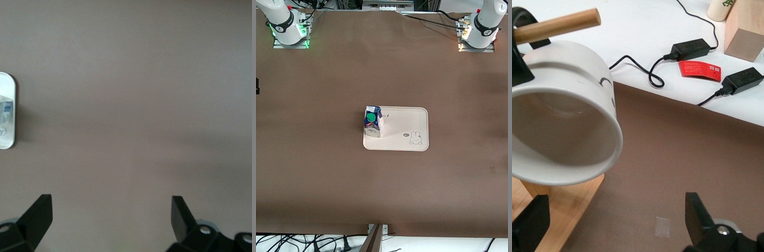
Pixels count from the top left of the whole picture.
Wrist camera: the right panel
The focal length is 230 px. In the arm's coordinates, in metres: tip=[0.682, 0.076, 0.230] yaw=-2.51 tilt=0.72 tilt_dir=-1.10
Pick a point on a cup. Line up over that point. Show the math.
Cup: at (554, 127)
Going straight down, the gripper lands at: (606, 240)
Error right in the image ≈ -0.061 m
Error up in the image ≈ 0.068 m
Image right, in the arm's axes = (cos(yaw), sin(yaw)) = (cos(-2.51), sin(-2.51)) = (-0.807, -0.590)
Image up, in the arm's axes = (-sin(yaw), cos(yaw)) = (0.590, -0.807)
Move = error right · image right + error up · image up = -0.061 · (-0.807, -0.590) + 0.068 · (0.590, -0.807) = (0.089, -0.019) m
Goal = tip + move = (0.682, 0.076) + (0.089, -0.019) = (0.771, 0.057) m
Length of the move = √(0.089² + (-0.019)²) = 0.091 m
Lined up already (within 0.02 m)? 0.091 ≥ 0.02, so no
